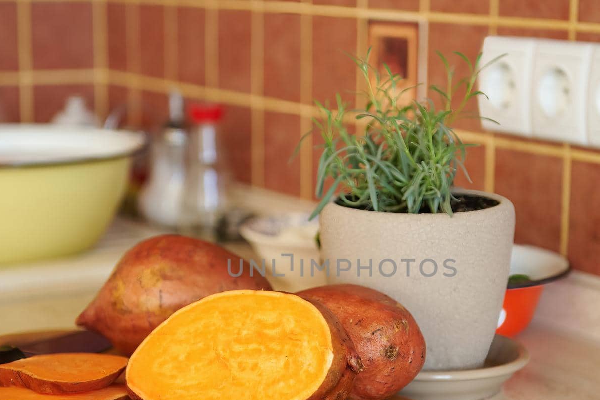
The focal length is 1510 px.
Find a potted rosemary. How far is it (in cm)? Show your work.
Pixel: (414, 215)
Edges: (356, 60), (474, 366)
Size in the image = √((474 − 356)² + (366 − 60)²) = 328 px
True size ≈ 21.5 cm
Depth = focal length × true size ÷ size in the image = 1510 × 21.5 ÷ 328 = 99.0 cm
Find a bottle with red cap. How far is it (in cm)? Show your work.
Pixel: (203, 175)
Edges: (202, 237), (207, 104)
Size in the image = √((207 − 202)² + (237 − 104)²) = 133 px
True size ≈ 12.8 cm
Depth = focal length × true size ÷ size in the image = 1510 × 12.8 ÷ 133 = 145.3 cm
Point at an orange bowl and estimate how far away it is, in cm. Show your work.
Pixel: (529, 288)
Edges: (503, 335), (546, 250)
Size in the image = √((546 − 503)² + (335 − 250)²) = 95 px
True size ≈ 6.9 cm
Depth = focal length × true size ÷ size in the image = 1510 × 6.9 ÷ 95 = 109.7 cm
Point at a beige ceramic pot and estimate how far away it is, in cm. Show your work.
Pixel: (429, 270)
Edges: (320, 215), (501, 306)
Size in the image = √((501 − 320)² + (306 − 215)²) = 203 px
True size ≈ 13.1 cm
Depth = focal length × true size ÷ size in the image = 1510 × 13.1 ÷ 203 = 97.4 cm
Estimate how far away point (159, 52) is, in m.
1.653
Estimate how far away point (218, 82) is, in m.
1.552
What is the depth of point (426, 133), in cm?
99.4
